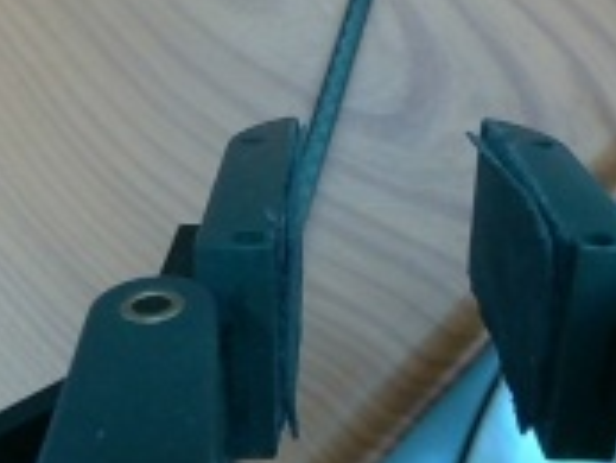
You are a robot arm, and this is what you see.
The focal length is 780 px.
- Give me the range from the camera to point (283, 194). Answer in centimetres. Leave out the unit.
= 8.5
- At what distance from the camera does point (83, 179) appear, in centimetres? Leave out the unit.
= 16.9
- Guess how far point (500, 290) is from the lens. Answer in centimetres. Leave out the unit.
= 9.3
